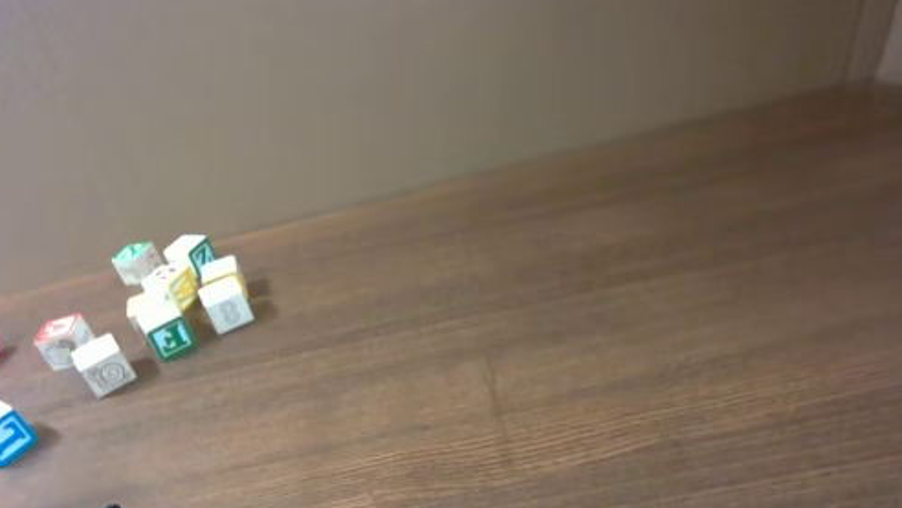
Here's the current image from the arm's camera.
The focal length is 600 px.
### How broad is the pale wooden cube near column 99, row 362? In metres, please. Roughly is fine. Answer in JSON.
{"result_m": 0.03}

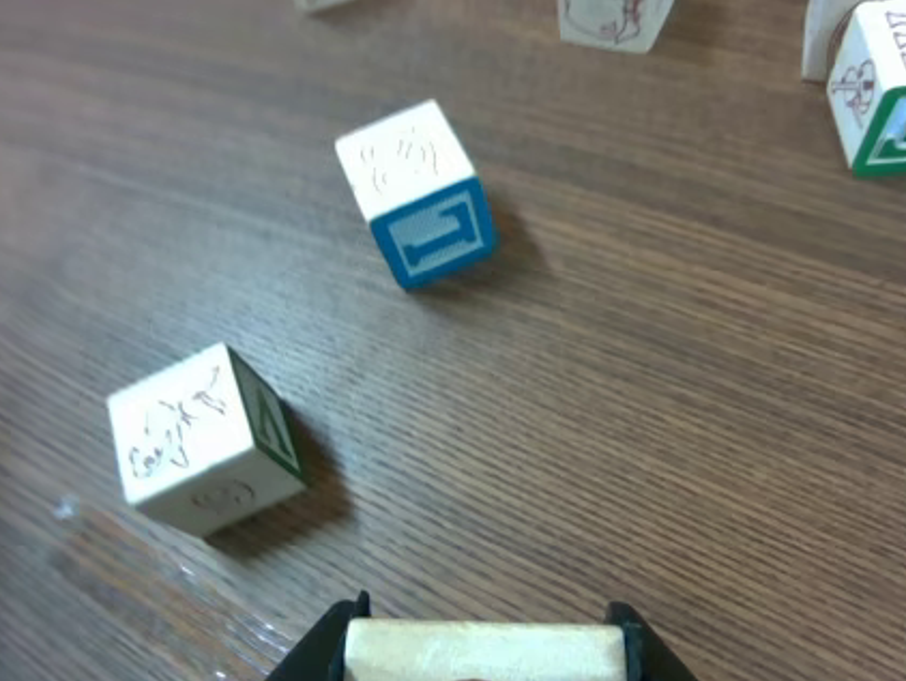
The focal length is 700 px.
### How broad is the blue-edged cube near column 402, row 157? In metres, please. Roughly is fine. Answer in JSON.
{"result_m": 0.03}

